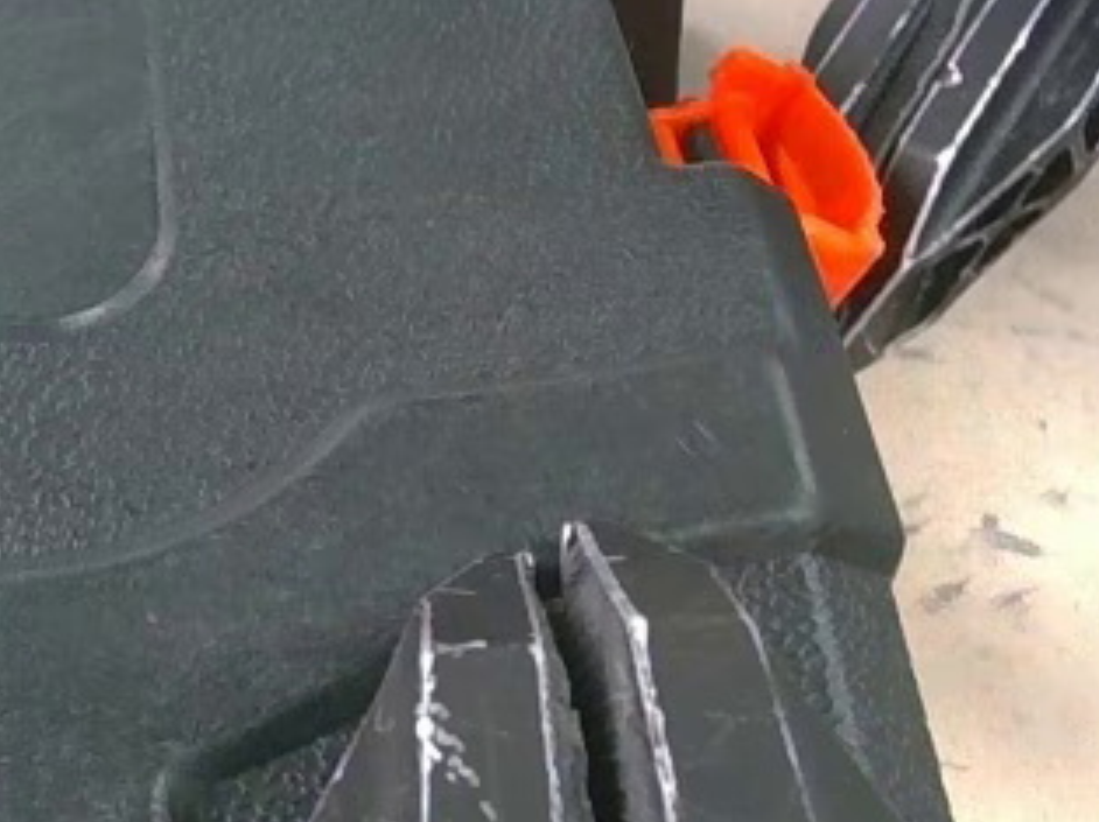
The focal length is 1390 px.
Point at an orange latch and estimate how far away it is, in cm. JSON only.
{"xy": [768, 120], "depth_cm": 15.3}
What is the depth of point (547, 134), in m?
0.13
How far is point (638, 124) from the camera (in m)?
0.13
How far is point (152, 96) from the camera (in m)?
0.13
